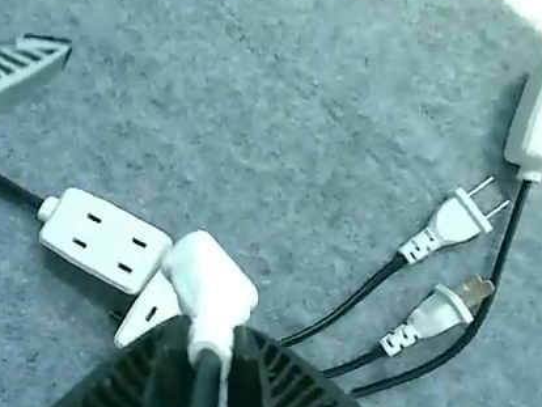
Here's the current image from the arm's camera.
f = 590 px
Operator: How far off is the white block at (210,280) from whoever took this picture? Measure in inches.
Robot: The camera is 5.4 in from the white block at (210,280).
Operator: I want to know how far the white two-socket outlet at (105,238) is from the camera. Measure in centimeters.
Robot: Its depth is about 24.1 cm.
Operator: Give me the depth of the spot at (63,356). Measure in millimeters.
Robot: I'd say 253 mm.
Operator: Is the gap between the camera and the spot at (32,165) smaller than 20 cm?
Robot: no
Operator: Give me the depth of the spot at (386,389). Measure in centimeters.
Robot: Around 25.9 cm.
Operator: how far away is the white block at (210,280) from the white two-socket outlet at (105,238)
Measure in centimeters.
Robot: Close to 11.8 cm.
